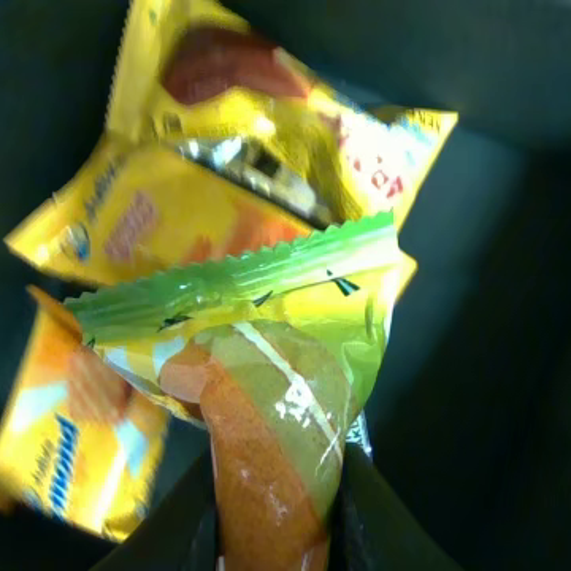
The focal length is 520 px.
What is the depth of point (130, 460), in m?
0.165
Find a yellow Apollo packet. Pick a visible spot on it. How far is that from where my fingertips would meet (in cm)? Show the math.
Where the fingertips would meet: at (274, 468), depth ≈ 9.5 cm
Yellow Apollo packet: at (76, 451), depth ≈ 16.3 cm
Ahead = object depth - fingertip depth = 16.3 - 9.5 = 6.8 cm
Right of the fingertips ≈ -6.3 cm
Down from the fingertips ≈ 1.9 cm
Straight-line distance = √(ahead² + right² + down²) = √(6.8² + (-6.3)² + 1.9²) = 9.5 cm
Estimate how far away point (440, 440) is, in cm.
16.9
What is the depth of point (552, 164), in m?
0.167
